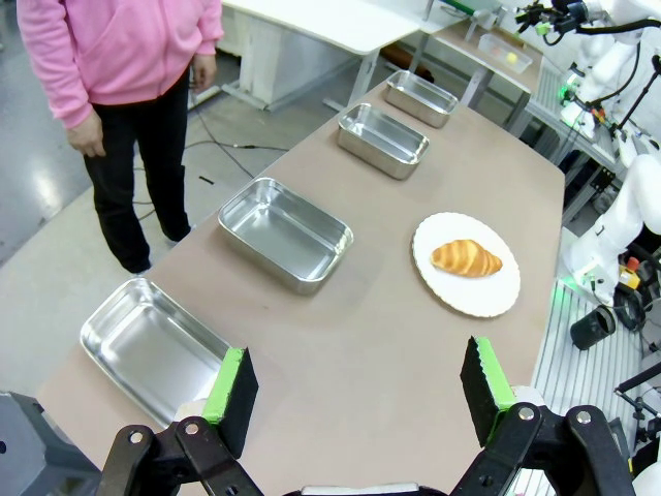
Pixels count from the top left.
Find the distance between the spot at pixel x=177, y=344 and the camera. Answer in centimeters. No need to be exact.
~46 centimeters.
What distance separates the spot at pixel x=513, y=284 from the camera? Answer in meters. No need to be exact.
~0.64 meters.
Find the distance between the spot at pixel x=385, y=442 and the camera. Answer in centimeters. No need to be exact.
~45 centimeters.
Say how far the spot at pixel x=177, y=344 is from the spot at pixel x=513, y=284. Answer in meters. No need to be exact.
~0.58 meters.
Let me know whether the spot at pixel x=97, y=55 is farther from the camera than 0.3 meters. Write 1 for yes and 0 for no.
1
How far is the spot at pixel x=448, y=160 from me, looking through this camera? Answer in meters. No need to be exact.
~0.84 meters.
